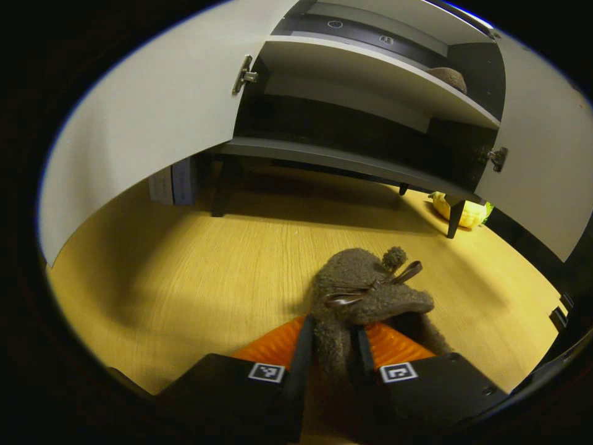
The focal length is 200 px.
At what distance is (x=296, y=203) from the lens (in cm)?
35.8

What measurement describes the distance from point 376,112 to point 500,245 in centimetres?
56.8

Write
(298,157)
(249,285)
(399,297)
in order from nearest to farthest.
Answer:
1. (399,297)
2. (249,285)
3. (298,157)

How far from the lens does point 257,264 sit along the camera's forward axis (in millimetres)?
210

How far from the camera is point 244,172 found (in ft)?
0.916

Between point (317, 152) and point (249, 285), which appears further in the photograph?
point (317, 152)

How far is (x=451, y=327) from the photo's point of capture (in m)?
0.139

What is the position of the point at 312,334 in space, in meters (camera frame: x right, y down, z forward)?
(0.008, 0.084, 0.113)

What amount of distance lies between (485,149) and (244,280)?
48.4cm

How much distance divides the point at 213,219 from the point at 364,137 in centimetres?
42.6

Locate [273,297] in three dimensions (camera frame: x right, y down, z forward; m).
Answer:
(-0.024, 0.080, 0.174)

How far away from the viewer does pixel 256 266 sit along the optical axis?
0.680 feet

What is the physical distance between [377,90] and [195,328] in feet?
1.823

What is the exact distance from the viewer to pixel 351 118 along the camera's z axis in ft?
1.406

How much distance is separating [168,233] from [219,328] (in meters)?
0.166

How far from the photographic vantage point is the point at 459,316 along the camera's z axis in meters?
0.151

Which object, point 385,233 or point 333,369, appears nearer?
point 333,369

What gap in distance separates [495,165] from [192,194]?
540 mm

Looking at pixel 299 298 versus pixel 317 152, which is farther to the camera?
pixel 317 152

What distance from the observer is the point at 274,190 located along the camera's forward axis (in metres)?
0.398

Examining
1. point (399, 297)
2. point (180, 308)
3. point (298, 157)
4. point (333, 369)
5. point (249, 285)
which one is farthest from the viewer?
point (298, 157)

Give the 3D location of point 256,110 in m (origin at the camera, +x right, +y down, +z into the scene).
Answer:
(-0.117, -0.324, 0.431)

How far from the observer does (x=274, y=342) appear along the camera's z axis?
0.331ft
